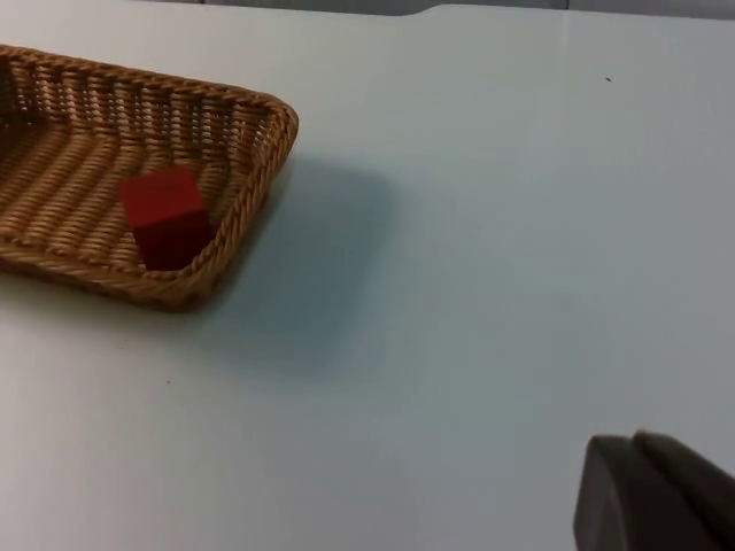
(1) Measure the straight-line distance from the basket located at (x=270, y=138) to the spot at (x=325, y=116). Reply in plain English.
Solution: Estimated: 4.5 inches.
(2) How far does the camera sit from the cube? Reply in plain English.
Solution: 18.8 inches from the camera.
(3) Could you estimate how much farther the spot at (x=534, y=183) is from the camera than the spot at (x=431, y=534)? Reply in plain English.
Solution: That's about 6.9 inches.
